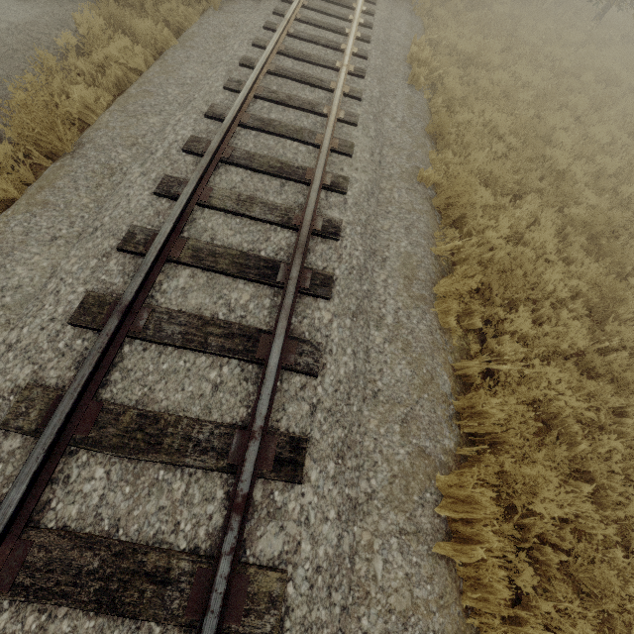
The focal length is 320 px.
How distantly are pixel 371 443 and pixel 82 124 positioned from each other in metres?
6.88

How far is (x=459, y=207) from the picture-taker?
19.2 feet

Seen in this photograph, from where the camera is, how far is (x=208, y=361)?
10.4 ft

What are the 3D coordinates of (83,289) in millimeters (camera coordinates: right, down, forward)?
(-2435, -284, 3309)

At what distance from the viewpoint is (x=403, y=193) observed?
5.41 meters

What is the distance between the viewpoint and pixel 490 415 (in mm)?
3736

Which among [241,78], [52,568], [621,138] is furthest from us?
[621,138]

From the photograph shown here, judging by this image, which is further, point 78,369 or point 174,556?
point 78,369

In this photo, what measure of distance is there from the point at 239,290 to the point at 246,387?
3.79ft

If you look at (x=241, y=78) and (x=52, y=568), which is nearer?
(x=52, y=568)

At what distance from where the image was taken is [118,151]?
4.63 m

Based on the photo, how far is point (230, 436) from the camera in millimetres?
2822

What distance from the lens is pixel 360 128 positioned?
5.91 m

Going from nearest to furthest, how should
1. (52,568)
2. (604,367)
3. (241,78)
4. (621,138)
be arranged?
(52,568)
(604,367)
(241,78)
(621,138)

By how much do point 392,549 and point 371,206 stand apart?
4.38 meters

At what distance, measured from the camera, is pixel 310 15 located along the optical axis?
26.9 ft

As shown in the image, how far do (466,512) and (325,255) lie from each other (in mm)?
3166

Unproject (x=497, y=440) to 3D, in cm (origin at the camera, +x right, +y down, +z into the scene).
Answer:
(215, 146, 376)

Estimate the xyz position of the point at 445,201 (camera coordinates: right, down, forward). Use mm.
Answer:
(2219, -1997, 5484)

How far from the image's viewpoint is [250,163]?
4.72 metres

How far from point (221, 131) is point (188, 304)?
2.90 meters

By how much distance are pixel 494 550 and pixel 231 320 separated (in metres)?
3.33

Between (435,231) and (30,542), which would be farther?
(435,231)
